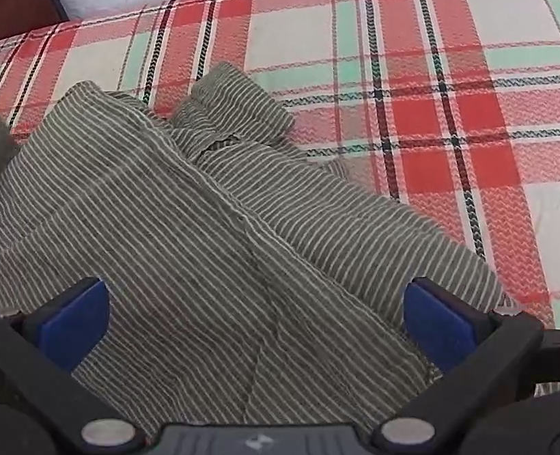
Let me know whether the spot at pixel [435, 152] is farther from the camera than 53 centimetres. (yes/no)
No

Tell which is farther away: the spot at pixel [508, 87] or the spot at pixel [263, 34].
spot at pixel [263, 34]

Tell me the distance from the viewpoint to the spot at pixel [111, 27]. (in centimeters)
48.3

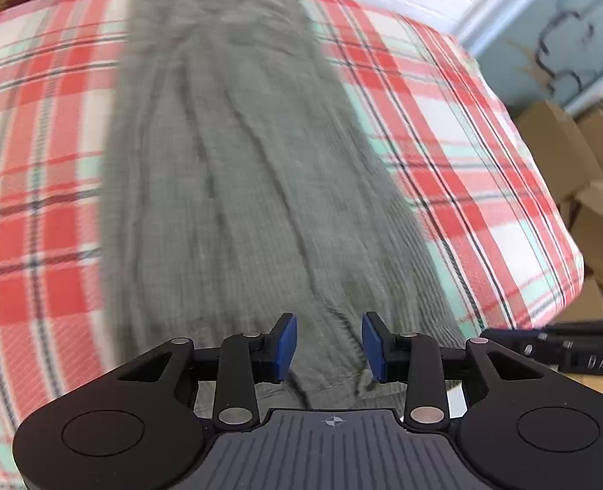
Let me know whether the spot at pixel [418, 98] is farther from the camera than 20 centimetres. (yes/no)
Yes

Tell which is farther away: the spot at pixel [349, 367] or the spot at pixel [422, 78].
spot at pixel [422, 78]

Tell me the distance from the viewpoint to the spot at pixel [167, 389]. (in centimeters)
6.6

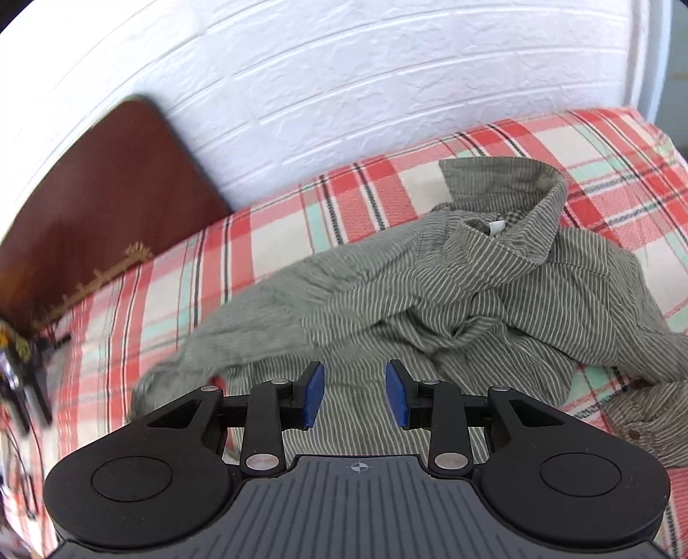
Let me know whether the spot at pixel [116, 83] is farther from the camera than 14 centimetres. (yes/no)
Yes

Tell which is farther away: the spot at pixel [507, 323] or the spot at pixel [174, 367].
spot at pixel [174, 367]

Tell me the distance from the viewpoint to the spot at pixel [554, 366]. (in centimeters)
22.2

